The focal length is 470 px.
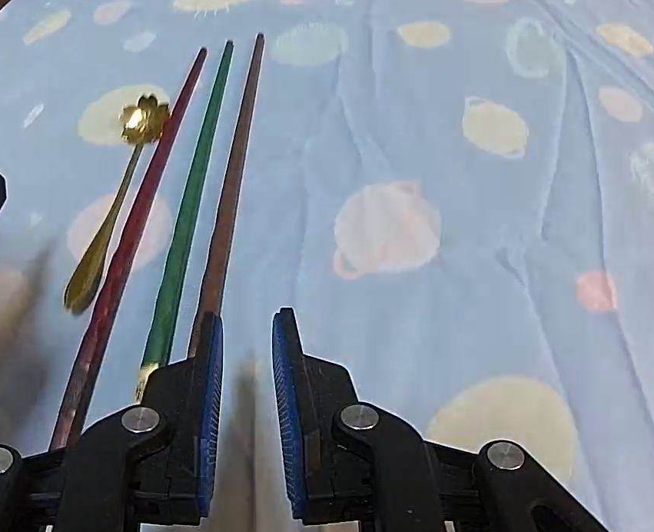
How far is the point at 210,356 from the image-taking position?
99mm

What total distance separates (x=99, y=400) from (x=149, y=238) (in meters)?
0.070

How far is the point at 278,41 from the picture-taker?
25.9 cm

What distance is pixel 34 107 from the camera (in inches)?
9.47

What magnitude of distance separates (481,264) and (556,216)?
0.044 meters

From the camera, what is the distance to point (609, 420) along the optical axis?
137 millimetres

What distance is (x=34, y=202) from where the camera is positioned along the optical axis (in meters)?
0.198

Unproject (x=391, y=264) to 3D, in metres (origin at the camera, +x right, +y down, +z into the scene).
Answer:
(0.024, 0.000, 0.174)

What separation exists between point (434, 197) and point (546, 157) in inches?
2.47

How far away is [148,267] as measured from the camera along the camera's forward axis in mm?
176

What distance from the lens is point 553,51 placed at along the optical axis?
246mm

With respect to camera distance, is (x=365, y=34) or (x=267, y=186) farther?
(x=365, y=34)

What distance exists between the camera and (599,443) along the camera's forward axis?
0.435ft

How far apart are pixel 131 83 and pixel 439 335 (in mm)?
217

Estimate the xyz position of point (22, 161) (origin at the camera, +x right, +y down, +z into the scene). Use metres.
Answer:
(-0.163, -0.054, 0.214)

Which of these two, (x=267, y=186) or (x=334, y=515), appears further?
(x=267, y=186)

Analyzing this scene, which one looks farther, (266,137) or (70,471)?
(266,137)
